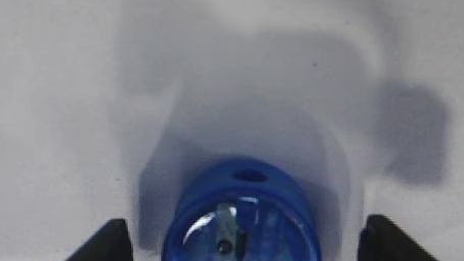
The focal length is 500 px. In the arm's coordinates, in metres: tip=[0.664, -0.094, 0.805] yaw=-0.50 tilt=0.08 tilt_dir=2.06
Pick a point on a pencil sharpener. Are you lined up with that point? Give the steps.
Pencil sharpener: at (241, 248)
Spot straight below the gripper: (241, 231)
Error right in the picture ≈ 0.000 m
Error up in the picture ≈ 0.001 m
Picture right, in the arm's axes = (cos(yaw), sin(yaw)) = (cos(-0.50), sin(-0.50)) = (0.878, -0.479)
Picture up, in the arm's axes = (-sin(yaw), cos(yaw)) = (0.479, 0.878)
Move = error right × picture right + error up × picture up = 0.000 × (0.878, -0.479) + 0.001 × (0.479, 0.878) = (0.000, 0.001) m
Goal = tip + move = (0.664, -0.094) + (0.000, 0.001) = (0.664, -0.093) m
Length of the move = √(0.000² + 0.001²) = 0.001 m
Lined up (within 0.02 m)? 0.001 < 0.02, so yes
